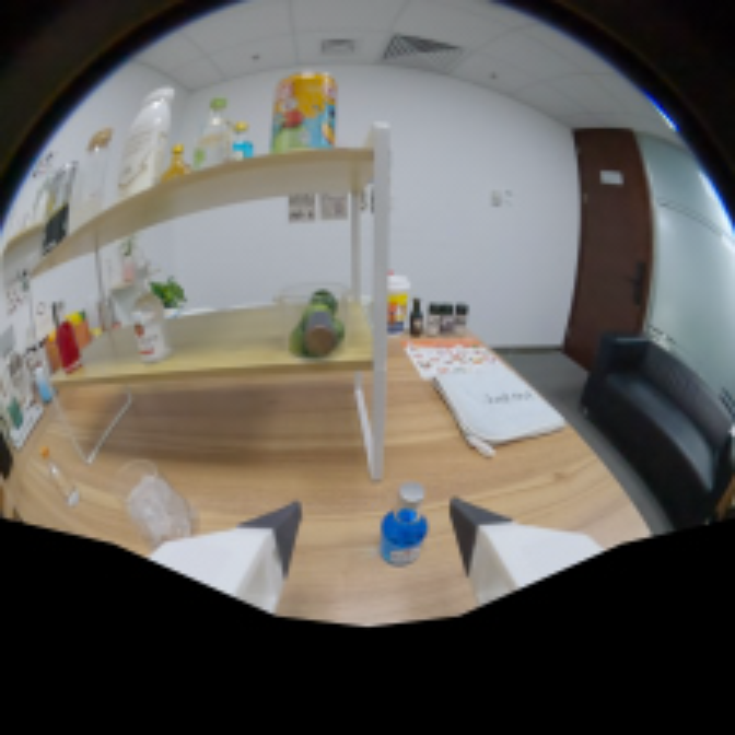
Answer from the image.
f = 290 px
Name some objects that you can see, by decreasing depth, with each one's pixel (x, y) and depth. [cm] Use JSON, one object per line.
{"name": "green potted plant", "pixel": [168, 293], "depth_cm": 119.2}
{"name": "yellow snack canister", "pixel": [398, 290], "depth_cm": 65.4}
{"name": "small clear bottle", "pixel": [149, 319], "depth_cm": 21.4}
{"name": "blue bottle", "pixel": [405, 529], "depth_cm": 20.1}
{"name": "clear plastic bag", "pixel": [159, 513], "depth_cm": 19.0}

